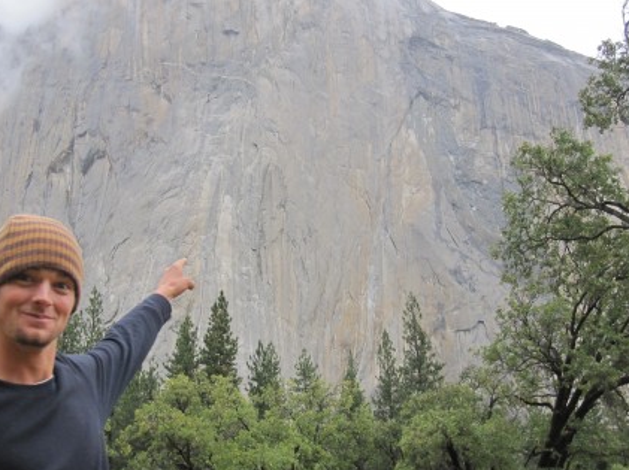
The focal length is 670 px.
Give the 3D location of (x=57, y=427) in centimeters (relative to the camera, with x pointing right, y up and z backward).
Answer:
(-87, -65, -223)

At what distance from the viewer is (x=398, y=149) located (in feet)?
256

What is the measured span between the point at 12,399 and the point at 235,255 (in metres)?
61.8

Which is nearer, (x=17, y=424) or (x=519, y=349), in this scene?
(x=17, y=424)

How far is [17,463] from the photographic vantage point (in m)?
2.01

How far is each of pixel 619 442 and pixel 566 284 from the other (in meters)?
3.99

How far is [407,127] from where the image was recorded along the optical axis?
80.1 metres

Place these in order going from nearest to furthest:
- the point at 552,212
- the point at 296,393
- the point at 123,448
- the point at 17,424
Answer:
the point at 17,424 < the point at 552,212 < the point at 123,448 < the point at 296,393

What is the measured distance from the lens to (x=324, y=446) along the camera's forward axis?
23.3 m

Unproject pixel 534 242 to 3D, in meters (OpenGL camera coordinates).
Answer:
(4.59, -0.16, -14.10)

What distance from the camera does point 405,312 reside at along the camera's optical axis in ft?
206

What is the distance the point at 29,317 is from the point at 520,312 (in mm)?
16039

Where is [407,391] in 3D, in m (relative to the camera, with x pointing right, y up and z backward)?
(6.65, -11.30, -48.30)

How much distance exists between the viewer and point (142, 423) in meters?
21.9

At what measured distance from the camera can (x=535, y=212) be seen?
14.0m

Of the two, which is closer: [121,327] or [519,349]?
[121,327]

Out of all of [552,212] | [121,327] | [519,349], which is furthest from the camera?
[519,349]

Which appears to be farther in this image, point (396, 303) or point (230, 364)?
point (396, 303)

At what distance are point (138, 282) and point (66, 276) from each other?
2464 inches

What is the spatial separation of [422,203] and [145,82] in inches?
1382

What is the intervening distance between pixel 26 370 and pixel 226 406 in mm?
22274

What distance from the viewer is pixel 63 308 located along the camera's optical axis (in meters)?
2.39

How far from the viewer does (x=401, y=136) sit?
3112 inches
